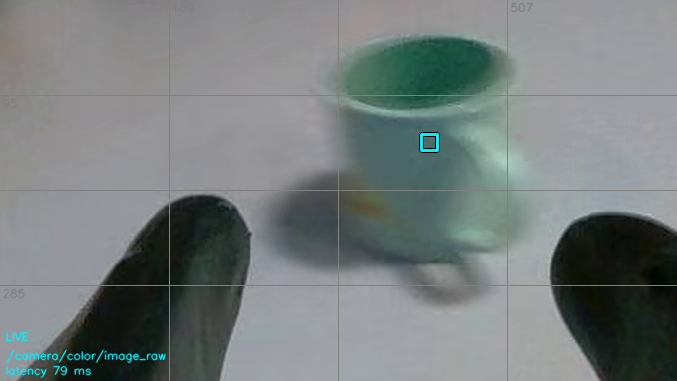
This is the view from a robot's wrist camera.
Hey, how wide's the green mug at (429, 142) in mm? 68 mm
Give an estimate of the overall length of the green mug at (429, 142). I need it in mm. 107 mm
